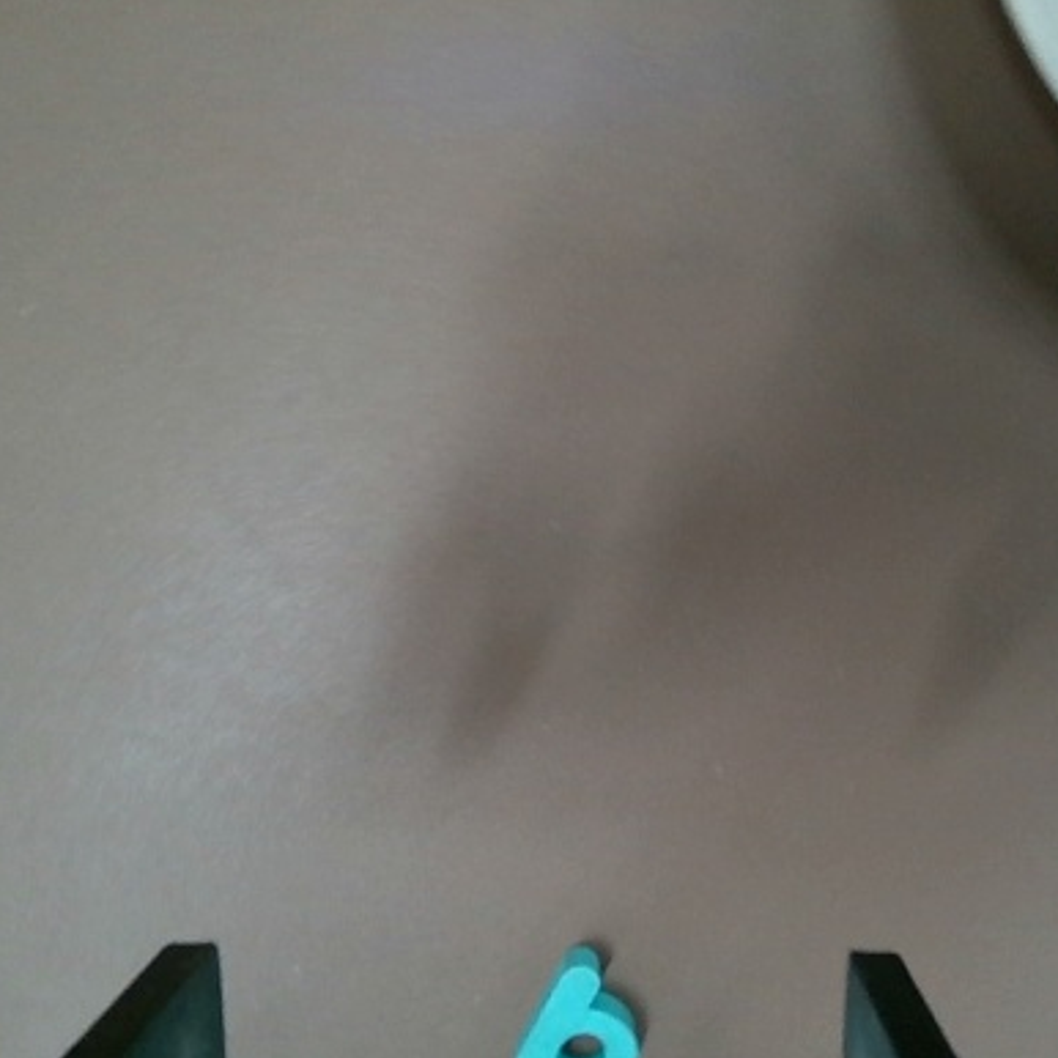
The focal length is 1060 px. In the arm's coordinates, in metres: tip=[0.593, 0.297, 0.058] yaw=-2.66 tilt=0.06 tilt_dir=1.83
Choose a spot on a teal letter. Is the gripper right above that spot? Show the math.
Teal letter: pixel (579, 1010)
Spot straight below the gripper: (563, 815)
Error right in the picture ~ 0.003 m
Error up in the picture ~ -0.042 m
Picture right, in the arm's axes = (cos(yaw), sin(yaw)) = (cos(-2.66), sin(-2.66)) = (-0.886, -0.463)
Picture up, in the arm's axes = (-sin(yaw), cos(yaw)) = (0.463, -0.886)
Move = error right * picture right + error up * picture up = 0.003 * (-0.886, -0.463) + (-0.042) * (0.463, -0.886) = (-0.022, 0.036) m
Goal = tip + move = (0.593, 0.297) + (-0.022, 0.036) = (0.571, 0.333) m
Distance to move = sqrt((-0.022)**2 + 0.036**2) = 0.042 m
Lined up (within 0.02 m)? 0.042 >= 0.02, so no
